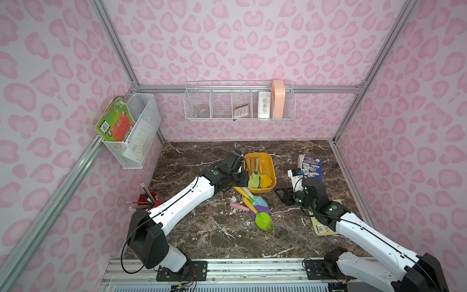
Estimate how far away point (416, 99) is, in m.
0.715
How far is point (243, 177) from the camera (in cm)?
71.7
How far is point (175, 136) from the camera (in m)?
1.259
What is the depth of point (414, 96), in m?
0.725
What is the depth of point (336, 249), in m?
0.682
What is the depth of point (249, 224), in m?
0.875
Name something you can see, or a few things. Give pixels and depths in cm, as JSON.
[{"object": "pink box on shelf", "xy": [278, 91], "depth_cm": 82.6}, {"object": "white box on shelf", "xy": [264, 97], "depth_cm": 93.5}, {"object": "green red book in basket", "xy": [116, 123], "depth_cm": 73.3}, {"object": "small calculator on shelf", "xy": [242, 110], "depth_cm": 96.4}]
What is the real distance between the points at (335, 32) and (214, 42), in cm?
53.9
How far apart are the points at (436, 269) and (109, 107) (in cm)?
106.6
